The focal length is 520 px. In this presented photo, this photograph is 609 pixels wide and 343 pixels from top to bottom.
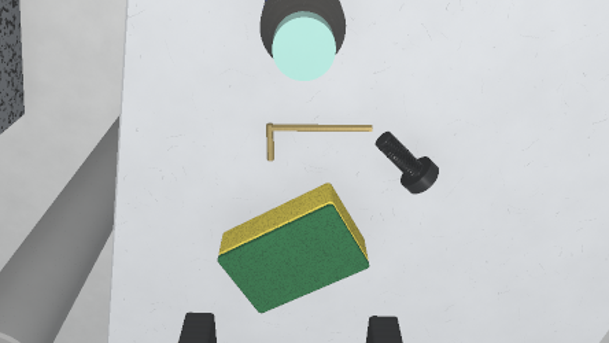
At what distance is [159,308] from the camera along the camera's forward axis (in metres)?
0.507

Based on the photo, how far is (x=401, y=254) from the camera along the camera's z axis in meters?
0.479

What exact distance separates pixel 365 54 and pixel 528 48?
12.0cm

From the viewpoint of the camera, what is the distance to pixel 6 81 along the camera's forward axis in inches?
38.03

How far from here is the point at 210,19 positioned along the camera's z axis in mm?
378

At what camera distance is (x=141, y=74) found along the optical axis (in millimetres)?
396

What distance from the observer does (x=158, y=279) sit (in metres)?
0.489

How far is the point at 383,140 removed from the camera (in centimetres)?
40.3

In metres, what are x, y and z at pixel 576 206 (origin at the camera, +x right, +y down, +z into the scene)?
(0.238, 0.031, 0.457)

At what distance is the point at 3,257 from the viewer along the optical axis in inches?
48.83

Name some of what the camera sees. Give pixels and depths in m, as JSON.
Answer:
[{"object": "hex key", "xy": [307, 128], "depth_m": 0.413}, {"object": "sponge", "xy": [294, 249], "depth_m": 0.425}, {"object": "bolt", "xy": [412, 168], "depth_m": 0.412}, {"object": "bottle", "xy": [302, 29], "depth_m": 0.243}]

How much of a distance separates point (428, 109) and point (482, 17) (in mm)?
76

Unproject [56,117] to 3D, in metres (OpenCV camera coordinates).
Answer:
(-0.510, -0.111, 1.074)
